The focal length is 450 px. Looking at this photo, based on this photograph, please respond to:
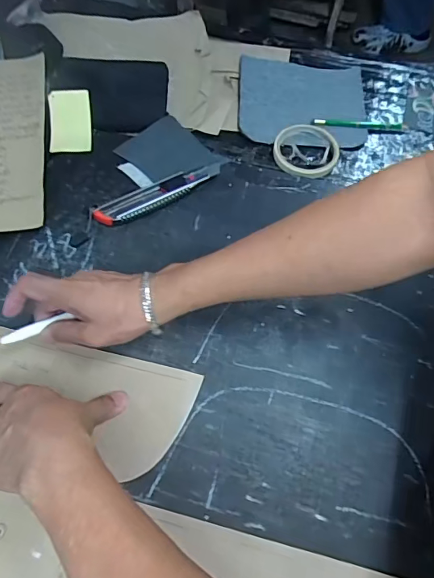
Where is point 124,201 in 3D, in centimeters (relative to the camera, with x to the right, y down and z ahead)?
(-11.4, -10.9, 55.2)

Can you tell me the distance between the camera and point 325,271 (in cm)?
35.8

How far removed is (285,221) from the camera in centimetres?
36.3

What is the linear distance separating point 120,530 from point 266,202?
0.42 m

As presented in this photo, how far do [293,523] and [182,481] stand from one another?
0.350 ft

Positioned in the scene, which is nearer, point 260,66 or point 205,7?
point 260,66

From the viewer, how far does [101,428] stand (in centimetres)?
42.4

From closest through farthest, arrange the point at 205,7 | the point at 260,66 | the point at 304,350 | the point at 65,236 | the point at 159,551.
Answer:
1. the point at 159,551
2. the point at 304,350
3. the point at 65,236
4. the point at 260,66
5. the point at 205,7

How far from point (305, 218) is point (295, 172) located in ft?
0.84

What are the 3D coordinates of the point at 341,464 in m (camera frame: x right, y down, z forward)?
(0.118, 0.166, 0.422)

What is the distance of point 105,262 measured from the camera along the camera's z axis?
20.51 inches

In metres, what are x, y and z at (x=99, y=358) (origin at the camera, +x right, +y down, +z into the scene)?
(-0.122, 0.073, 0.464)

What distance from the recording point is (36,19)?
67.9cm

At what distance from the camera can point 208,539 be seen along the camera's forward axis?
389 millimetres

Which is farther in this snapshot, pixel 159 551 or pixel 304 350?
pixel 304 350

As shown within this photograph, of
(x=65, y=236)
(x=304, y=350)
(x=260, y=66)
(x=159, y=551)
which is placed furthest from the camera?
(x=260, y=66)

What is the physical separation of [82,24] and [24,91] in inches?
9.04

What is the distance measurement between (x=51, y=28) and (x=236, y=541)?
30.03 inches

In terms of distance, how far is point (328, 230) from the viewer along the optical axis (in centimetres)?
34.2

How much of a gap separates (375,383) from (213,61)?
0.55 metres

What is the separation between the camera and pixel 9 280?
50.6 cm

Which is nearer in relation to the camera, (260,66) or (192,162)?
(192,162)

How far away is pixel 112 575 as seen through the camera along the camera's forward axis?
235 millimetres
